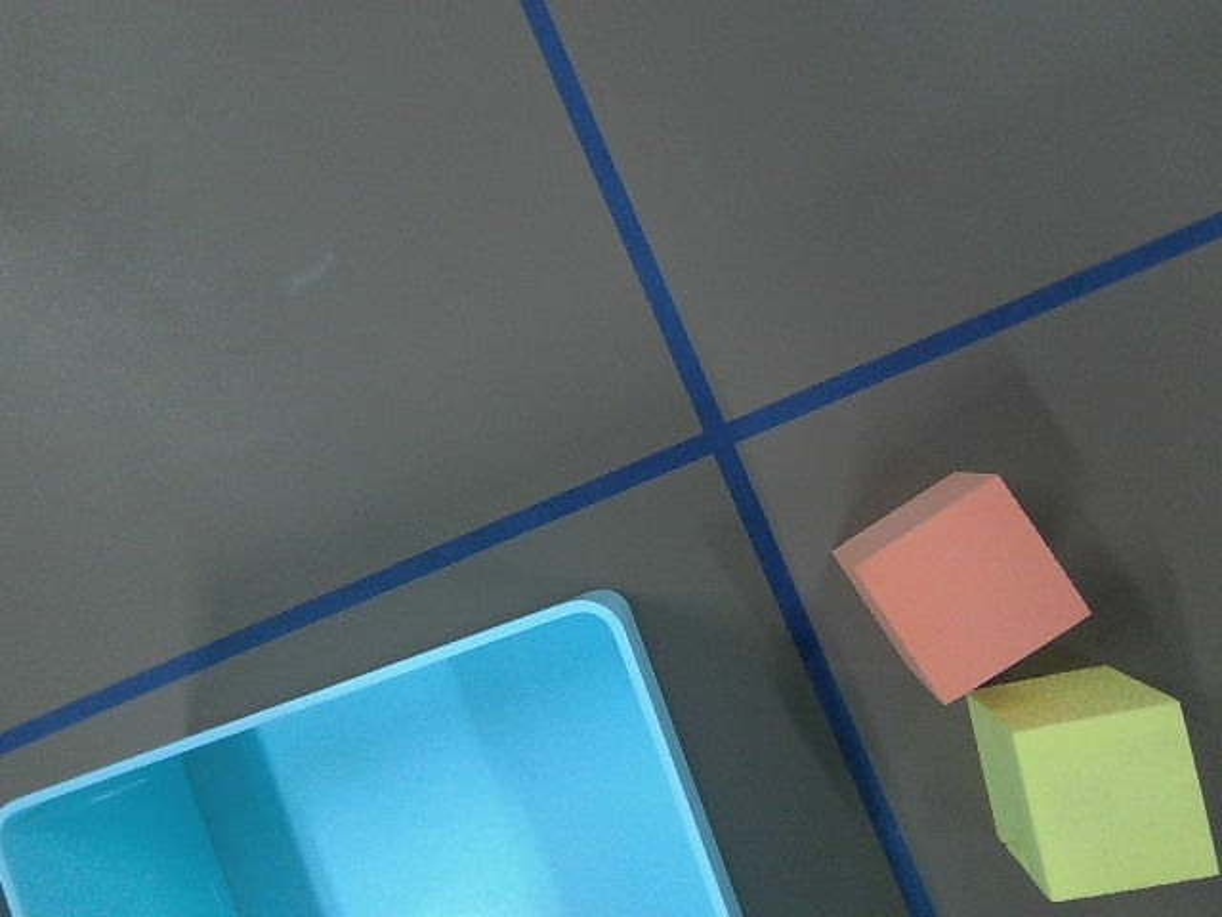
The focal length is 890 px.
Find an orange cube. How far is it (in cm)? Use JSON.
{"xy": [957, 574], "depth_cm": 32.0}
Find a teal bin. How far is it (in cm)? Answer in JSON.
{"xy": [493, 774], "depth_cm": 39.4}
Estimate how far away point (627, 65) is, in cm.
38.9
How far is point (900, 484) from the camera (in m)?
0.379
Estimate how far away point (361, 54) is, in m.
0.399
